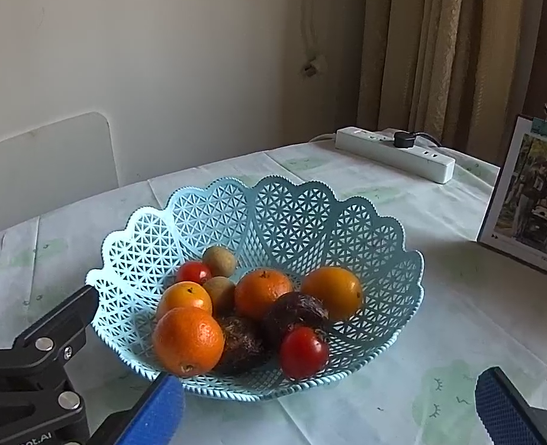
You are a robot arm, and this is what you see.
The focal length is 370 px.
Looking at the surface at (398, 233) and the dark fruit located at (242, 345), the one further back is the surface at (398, 233).
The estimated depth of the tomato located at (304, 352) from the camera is 18.1 centimetres.
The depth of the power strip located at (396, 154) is 49.4 centimetres.
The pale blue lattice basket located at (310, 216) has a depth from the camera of 31.0 centimetres.
